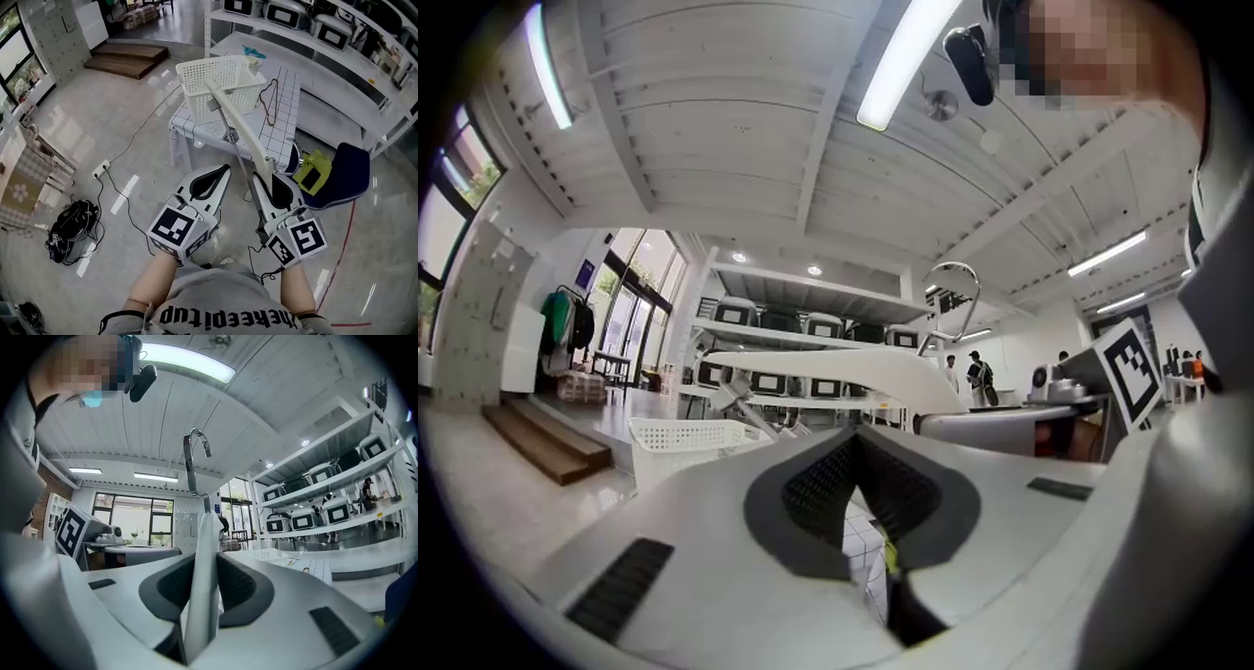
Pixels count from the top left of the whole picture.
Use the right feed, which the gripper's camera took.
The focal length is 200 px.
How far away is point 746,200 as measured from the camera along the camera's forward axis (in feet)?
5.568

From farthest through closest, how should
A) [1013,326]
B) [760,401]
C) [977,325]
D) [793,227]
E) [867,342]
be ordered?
[977,325] > [1013,326] > [793,227] > [867,342] > [760,401]

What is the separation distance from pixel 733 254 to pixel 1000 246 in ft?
20.309

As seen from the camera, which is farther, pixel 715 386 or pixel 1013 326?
pixel 1013 326

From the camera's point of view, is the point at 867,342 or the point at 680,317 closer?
the point at 867,342

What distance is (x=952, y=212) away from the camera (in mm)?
1725

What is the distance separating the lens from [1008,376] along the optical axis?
395.4 centimetres

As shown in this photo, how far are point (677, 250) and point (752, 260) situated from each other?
7.079 ft

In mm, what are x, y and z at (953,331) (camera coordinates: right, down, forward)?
(2881, 18, 4957)

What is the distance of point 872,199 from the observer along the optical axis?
5.624 ft

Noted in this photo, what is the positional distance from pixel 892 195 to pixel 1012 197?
1.211 metres

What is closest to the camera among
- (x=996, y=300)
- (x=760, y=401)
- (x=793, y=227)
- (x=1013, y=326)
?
(x=760, y=401)

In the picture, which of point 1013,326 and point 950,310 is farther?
point 950,310

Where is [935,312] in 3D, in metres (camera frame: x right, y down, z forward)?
(0.805, -0.161, 1.707)

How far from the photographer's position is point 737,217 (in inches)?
71.80

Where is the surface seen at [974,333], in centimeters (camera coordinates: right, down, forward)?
(350.4, 9.1, 487.8)

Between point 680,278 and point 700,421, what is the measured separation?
20.665 feet

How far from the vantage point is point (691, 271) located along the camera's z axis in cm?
487.3

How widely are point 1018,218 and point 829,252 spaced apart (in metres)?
2.033

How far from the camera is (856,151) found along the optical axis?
1.237 m

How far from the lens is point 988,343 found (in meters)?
4.628

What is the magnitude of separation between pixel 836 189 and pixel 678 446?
209.3 cm

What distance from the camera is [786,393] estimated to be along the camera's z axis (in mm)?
1280
